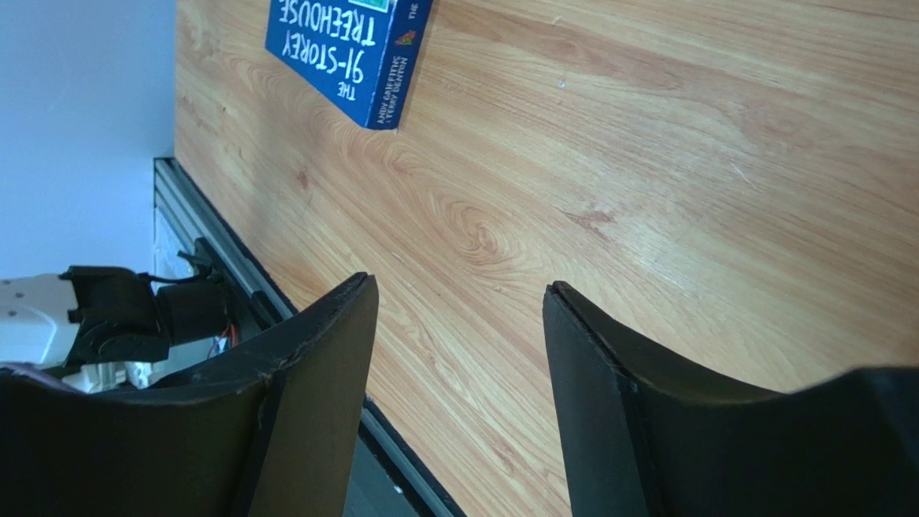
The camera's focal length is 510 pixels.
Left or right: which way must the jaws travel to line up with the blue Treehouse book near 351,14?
left

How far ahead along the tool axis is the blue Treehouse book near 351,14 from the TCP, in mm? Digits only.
194

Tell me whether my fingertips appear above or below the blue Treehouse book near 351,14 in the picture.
below

